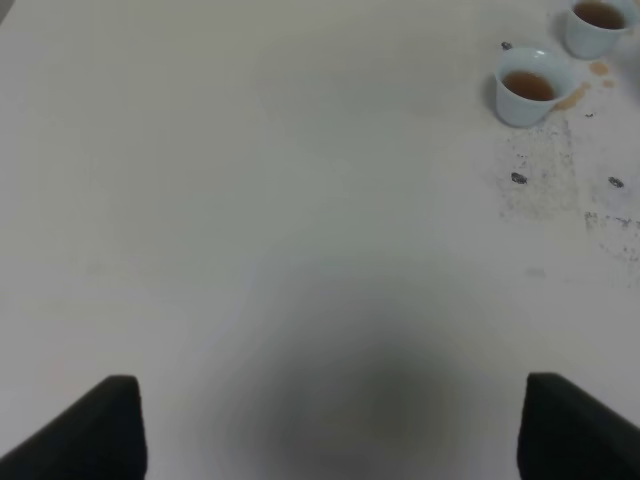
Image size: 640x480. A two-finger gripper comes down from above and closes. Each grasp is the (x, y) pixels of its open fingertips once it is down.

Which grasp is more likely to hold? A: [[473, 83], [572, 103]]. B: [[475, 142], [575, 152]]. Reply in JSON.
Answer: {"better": "A", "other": "misses"}

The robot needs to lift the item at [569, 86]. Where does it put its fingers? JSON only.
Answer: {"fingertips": [[472, 86], [574, 122]]}

